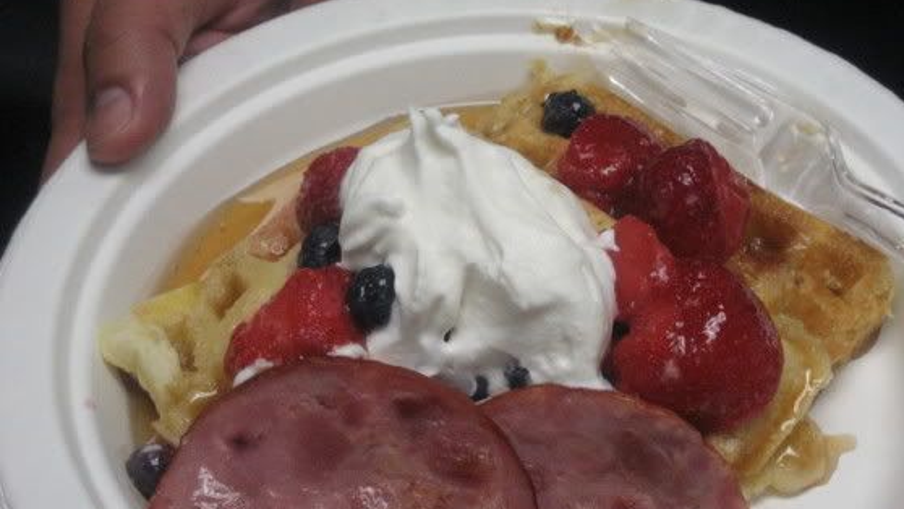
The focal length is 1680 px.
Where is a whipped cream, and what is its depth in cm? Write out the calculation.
Position in the image: (478, 258)
Opposite edges: (365, 148), (608, 384)
Size in pixels = √((608 − 365)² + (384 − 148)²) = 339 px
Actual size ≈ 7.4 cm
Depth = focal length × actual size / size in pixels = 1680 × 7.4 / 339 = 36.7 cm
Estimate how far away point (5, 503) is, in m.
0.342
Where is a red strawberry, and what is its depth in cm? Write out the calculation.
Position in the image: (702, 349)
Opposite edges: (631, 329), (780, 372)
Size in pixels = √((780 − 631)² + (372 − 329)²) = 155 px
Actual size ≈ 3.4 cm
Depth = focal length × actual size / size in pixels = 1680 × 3.4 / 155 = 36.9 cm
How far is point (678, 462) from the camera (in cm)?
35.2
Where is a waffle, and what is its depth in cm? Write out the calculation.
Position in the image: (768, 260)
Opposite edges: (114, 325), (885, 312)
Size in pixels = √((885 − 114)² + (325 − 312)²) = 771 px
Actual size ≈ 18.1 cm
Depth = focal length × actual size / size in pixels = 1680 × 18.1 / 771 = 39.4 cm
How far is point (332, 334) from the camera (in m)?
0.367
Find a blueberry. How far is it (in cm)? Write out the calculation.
Position in the image: (371, 297)
Opposite edges: (365, 329), (379, 265)
Size in pixels = √((379 − 365)² + (329 − 265)²) = 66 px
Actual size ≈ 1.4 cm
Depth = focal length × actual size / size in pixels = 1680 × 1.4 / 66 = 35.6 cm
